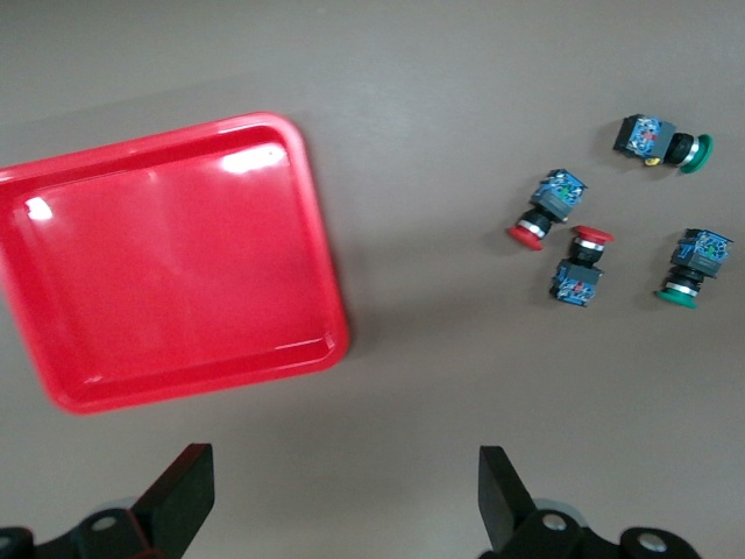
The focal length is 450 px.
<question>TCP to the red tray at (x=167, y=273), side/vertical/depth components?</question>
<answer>21.3cm left, then 4.7cm up, then 32.0cm forward</answer>
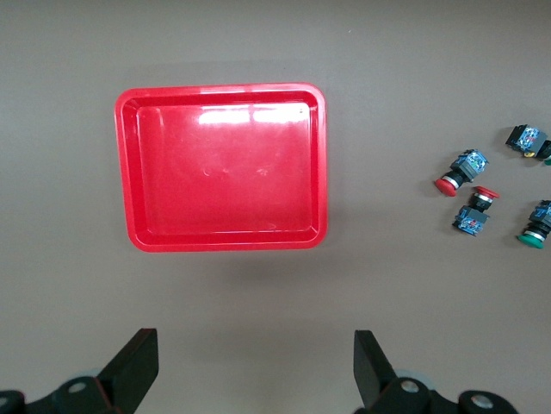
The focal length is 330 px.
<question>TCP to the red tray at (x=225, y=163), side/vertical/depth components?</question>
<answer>7.9cm left, then 10.6cm up, then 40.5cm forward</answer>
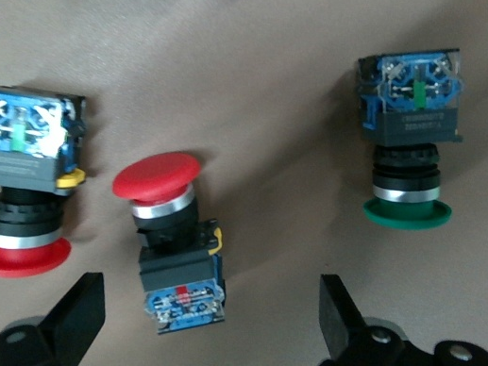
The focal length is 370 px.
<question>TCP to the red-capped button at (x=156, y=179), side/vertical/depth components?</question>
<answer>2.2cm left, then 4.9cm up, then 1.0cm back</answer>
